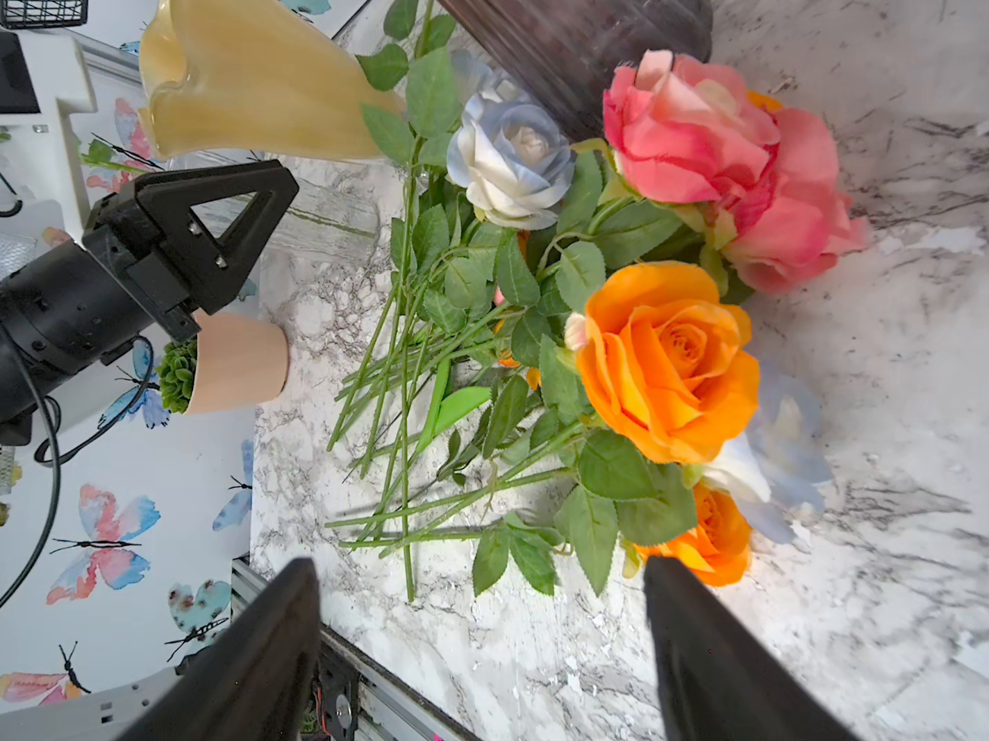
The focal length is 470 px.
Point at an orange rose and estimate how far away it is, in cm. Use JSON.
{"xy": [668, 371], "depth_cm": 17.7}
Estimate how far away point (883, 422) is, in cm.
20.7
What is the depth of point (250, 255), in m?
0.256
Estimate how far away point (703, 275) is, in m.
0.200
